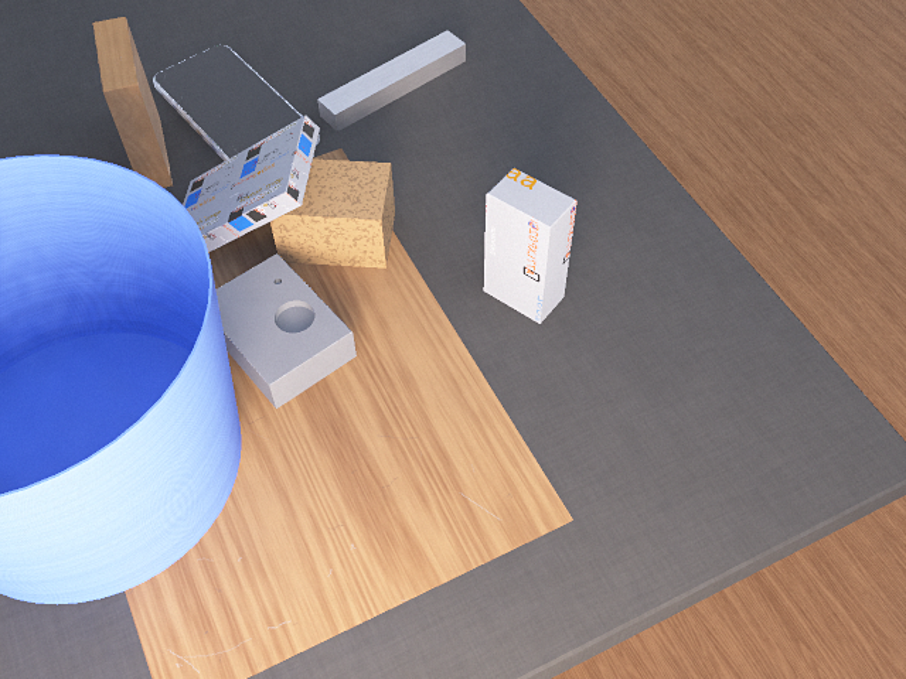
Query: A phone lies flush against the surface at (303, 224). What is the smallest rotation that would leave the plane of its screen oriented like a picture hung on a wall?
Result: 0°.
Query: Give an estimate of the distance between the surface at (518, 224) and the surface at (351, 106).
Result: 23 centimetres.
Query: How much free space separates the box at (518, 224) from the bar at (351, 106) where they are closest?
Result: 19 centimetres.
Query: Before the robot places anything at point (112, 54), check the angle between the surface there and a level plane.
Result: 0°.
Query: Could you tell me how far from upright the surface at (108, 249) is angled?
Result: 6°.
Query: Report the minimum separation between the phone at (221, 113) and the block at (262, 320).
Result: 10 centimetres.
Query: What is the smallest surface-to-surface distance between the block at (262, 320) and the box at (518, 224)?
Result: 10 centimetres.
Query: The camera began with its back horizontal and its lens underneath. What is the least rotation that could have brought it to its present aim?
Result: 35°.
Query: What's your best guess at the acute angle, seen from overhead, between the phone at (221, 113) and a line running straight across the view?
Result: 51°.
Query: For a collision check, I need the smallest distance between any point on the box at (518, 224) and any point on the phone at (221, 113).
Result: 19 centimetres.
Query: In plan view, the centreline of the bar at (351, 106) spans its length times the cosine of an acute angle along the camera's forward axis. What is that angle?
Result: 51°.
